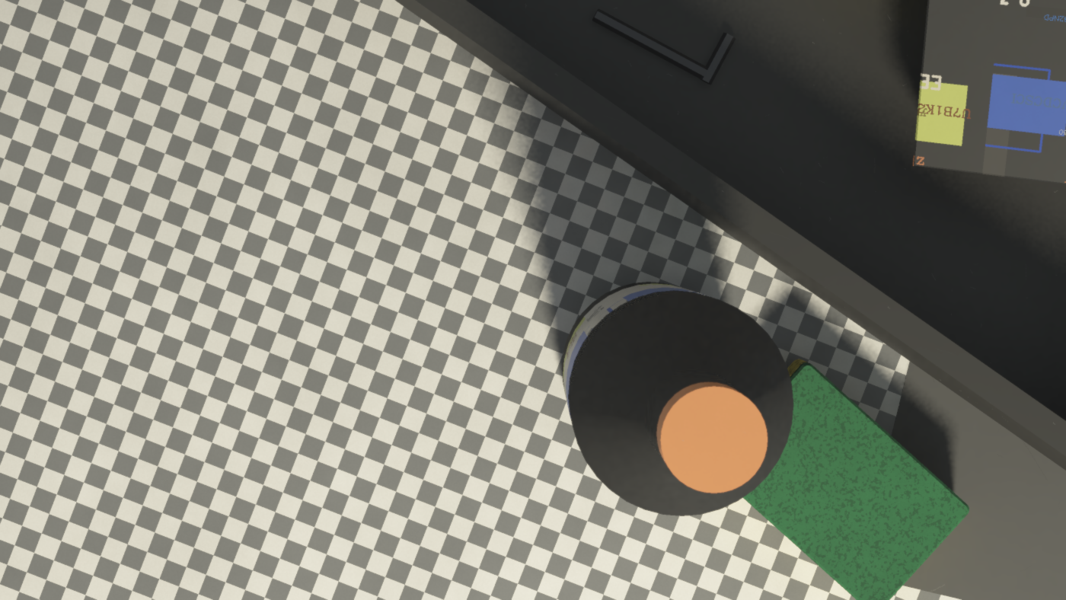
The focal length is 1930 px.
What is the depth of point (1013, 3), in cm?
75.5
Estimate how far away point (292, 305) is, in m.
0.841
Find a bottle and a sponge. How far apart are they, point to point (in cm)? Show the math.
Bottle: pixel (675, 397), depth ~ 55.0 cm
Sponge: pixel (853, 493), depth ~ 81.3 cm
Difference in the image plane ~ 10.9 cm
Depth difference = 81.3 - 55.0 = 26.3 cm
Total distance = sqrt(difference in the image plane**2 + depth difference**2) = sqrt(10.9**2 + 26.3**2) = 28.5 cm
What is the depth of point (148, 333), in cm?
84.1
